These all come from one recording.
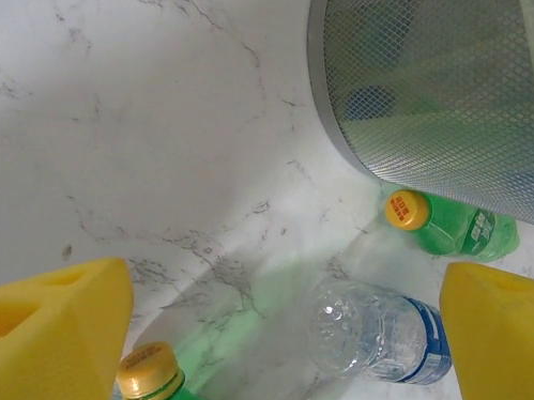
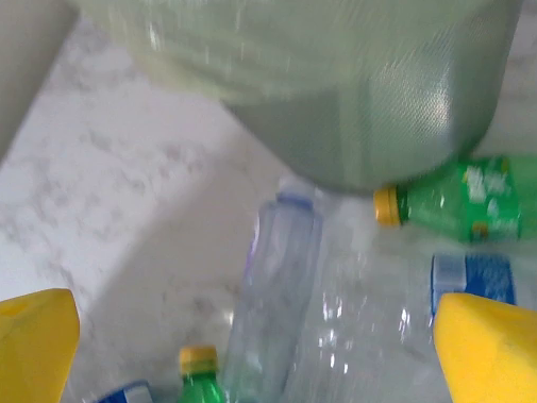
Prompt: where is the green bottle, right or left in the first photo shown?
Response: right

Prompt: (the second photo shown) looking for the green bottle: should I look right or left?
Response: right

